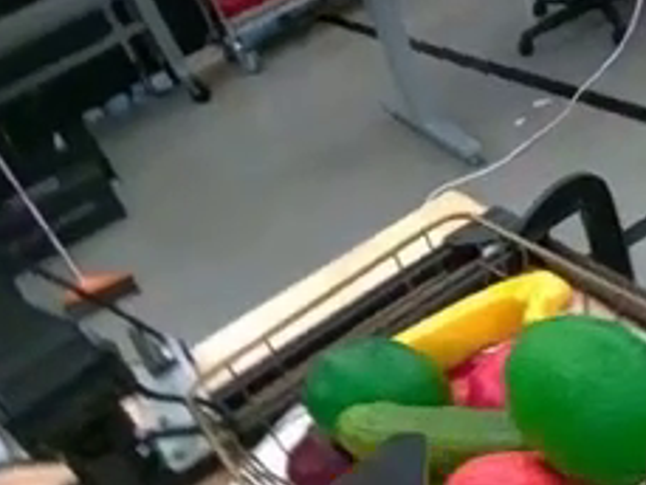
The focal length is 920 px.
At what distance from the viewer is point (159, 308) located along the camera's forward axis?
112.27 inches

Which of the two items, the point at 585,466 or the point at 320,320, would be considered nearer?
the point at 585,466

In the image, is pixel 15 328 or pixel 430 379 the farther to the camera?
pixel 15 328

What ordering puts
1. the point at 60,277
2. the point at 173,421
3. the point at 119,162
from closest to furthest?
the point at 173,421, the point at 60,277, the point at 119,162

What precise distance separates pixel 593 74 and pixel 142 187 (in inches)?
71.51

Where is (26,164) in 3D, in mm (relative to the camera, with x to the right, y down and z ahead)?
(-1156, -298, 3834)

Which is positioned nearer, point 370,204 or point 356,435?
point 356,435

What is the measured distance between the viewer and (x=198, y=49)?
175.79 inches

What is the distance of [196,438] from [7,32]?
3705mm

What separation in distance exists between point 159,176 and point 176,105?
0.81 metres

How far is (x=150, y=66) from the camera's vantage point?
440.3cm

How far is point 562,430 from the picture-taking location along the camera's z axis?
37.0 cm

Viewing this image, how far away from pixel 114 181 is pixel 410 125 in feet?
4.44

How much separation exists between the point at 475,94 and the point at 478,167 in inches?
22.04

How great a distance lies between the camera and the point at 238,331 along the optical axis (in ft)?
2.83

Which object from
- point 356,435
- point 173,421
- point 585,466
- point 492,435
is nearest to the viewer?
point 585,466

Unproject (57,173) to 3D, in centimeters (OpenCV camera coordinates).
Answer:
(-99.8, -25.5, 368.4)

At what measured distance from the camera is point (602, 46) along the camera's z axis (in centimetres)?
313.5

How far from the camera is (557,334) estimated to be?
38.4cm

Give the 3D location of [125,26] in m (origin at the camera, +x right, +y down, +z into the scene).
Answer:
(-0.858, -0.951, 4.292)

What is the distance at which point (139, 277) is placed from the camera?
10.108 ft

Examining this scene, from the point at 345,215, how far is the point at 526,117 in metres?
0.67

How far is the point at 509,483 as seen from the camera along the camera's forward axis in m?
0.38
